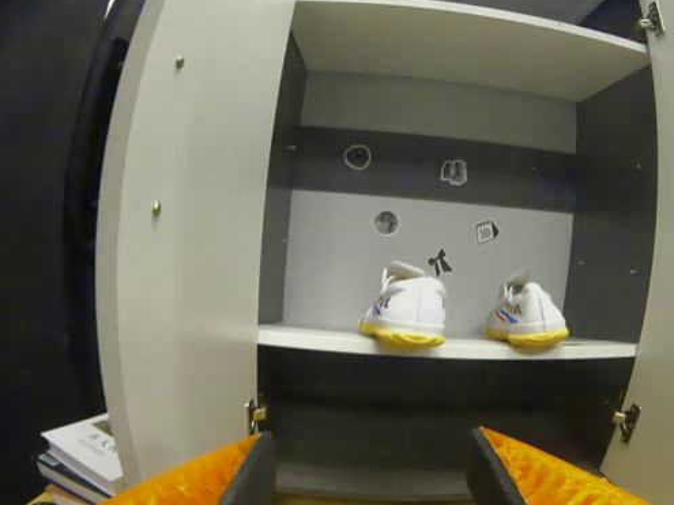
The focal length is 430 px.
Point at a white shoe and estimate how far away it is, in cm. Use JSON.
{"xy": [406, 316], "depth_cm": 36.5}
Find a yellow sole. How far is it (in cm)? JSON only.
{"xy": [533, 340], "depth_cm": 39.9}
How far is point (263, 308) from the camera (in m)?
0.514
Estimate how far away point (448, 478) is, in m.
0.459
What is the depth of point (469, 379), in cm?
67.6
